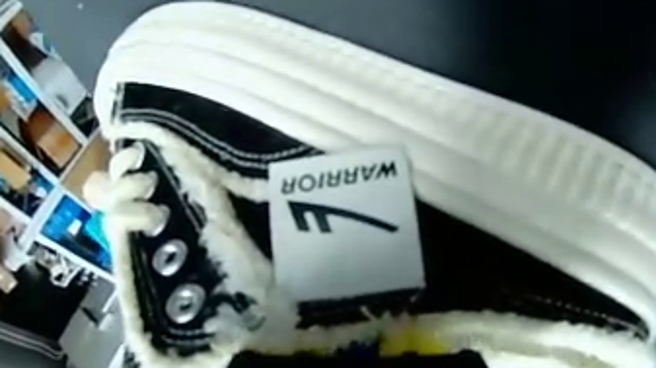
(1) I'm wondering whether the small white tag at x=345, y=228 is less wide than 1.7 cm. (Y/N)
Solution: N
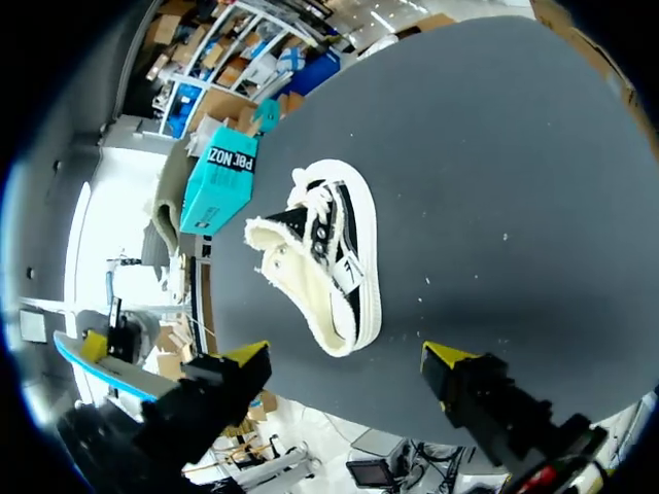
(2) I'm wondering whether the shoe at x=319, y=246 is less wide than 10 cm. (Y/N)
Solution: N
